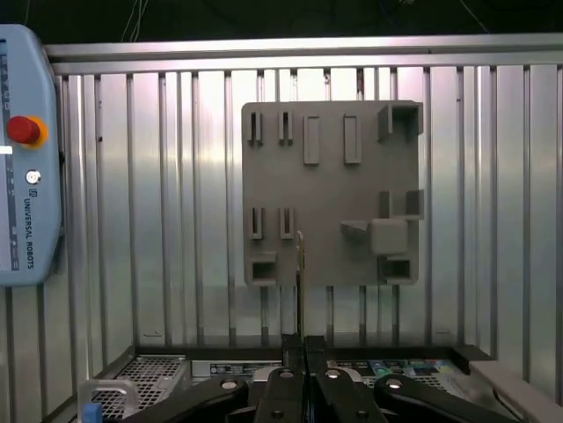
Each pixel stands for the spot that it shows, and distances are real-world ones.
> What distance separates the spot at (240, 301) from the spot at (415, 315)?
21.3 cm
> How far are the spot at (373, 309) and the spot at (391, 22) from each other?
116.9 cm
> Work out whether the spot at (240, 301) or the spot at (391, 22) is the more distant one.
the spot at (391, 22)
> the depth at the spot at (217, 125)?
42.0 cm
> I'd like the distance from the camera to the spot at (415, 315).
42.0 cm
